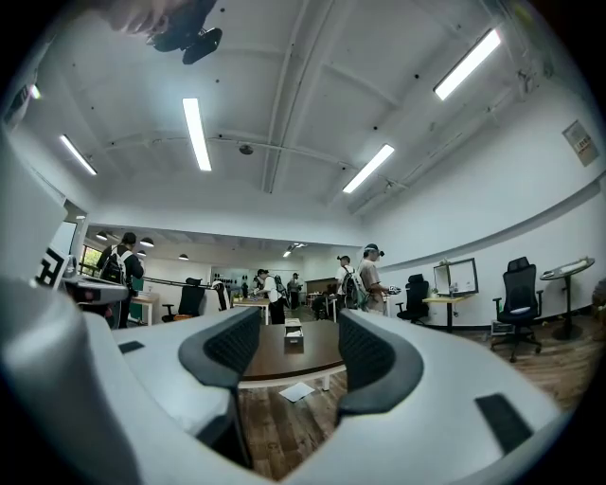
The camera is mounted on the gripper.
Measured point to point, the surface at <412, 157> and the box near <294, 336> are 3.5 metres apart.
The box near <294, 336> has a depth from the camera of 0.7 metres.
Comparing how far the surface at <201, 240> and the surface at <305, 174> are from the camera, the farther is the surface at <201, 240>.
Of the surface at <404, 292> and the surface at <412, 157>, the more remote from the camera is the surface at <404, 292>.
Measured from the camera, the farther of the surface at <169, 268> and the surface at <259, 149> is the surface at <169, 268>.
